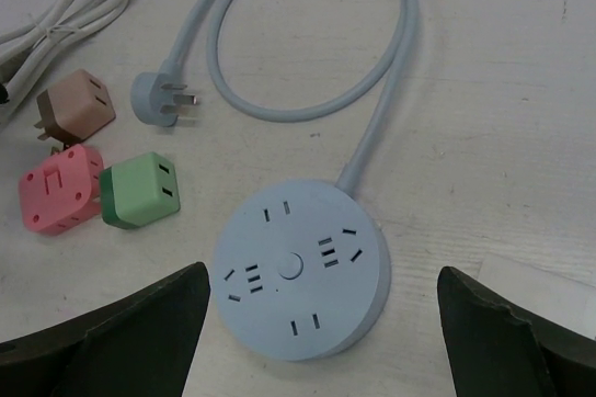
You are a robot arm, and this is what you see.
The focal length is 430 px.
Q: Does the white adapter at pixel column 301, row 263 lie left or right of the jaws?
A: left
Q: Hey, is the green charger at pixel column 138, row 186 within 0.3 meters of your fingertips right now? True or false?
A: true
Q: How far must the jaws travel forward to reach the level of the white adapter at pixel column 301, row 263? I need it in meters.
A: approx. 0.051 meters
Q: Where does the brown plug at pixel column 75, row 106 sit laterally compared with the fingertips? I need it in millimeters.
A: left: 192 millimeters
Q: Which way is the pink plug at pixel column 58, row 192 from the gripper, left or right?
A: left
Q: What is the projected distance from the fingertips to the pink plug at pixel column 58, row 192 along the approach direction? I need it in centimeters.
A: approx. 13.7 centimeters
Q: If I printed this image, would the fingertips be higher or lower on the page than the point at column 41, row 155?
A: lower
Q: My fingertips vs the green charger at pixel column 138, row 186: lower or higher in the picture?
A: lower
